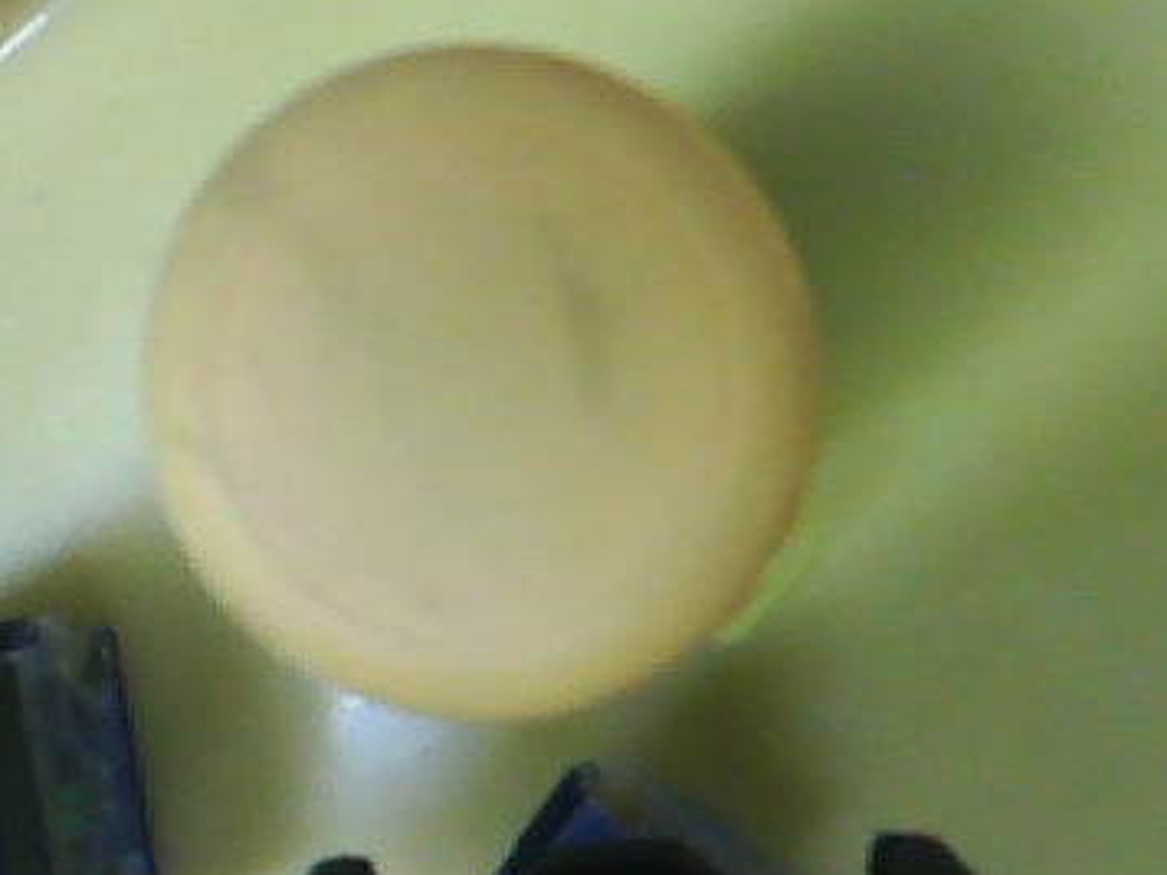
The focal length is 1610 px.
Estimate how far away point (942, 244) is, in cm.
16.1
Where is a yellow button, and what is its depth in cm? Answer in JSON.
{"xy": [483, 345], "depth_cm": 9.0}
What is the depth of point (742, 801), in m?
0.164
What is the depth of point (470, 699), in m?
0.092
